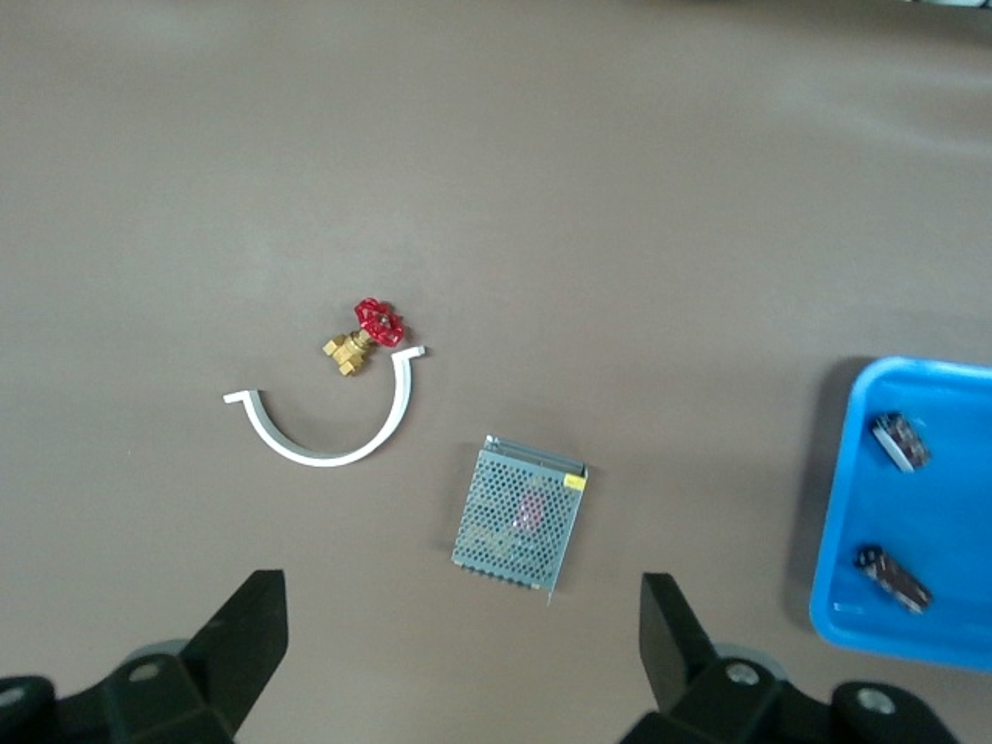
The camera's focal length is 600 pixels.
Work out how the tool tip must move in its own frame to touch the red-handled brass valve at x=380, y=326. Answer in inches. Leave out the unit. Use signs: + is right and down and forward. [-4, -3, 15]
